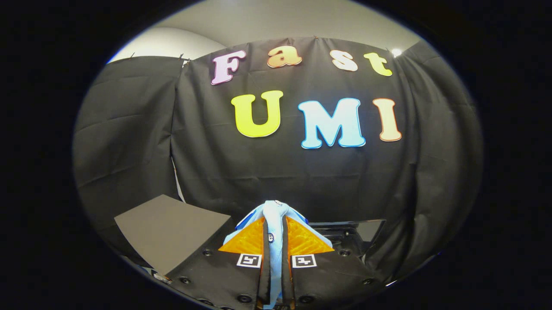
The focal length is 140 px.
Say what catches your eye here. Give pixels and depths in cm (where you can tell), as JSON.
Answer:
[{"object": "flat grey panel", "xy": [172, 228], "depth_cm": 25.5}, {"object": "dark washing machine", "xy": [353, 232]}, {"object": "light blue cloth garment", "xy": [275, 215]}]

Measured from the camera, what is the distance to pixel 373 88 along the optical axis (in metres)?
0.60

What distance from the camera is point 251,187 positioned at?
838 mm

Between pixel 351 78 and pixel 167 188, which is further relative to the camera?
pixel 167 188

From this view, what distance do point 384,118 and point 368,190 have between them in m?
0.50

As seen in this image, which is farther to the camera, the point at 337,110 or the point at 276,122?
the point at 276,122

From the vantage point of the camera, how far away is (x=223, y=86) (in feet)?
2.47

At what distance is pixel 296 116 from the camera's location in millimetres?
740

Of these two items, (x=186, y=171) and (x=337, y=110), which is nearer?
(x=337, y=110)

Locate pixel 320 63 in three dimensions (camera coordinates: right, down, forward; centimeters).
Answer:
(24.8, -68.6, 63.5)

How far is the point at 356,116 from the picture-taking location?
64.7 cm

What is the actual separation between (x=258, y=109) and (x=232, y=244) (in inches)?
32.03

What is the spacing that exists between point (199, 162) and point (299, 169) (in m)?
0.63

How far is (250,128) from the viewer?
2.610ft

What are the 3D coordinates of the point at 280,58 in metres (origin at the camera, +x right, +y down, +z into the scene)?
(0.003, -0.762, 0.676)

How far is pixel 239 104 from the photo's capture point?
0.77 m

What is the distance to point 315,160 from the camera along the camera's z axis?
0.75 m

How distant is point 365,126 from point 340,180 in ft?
1.23
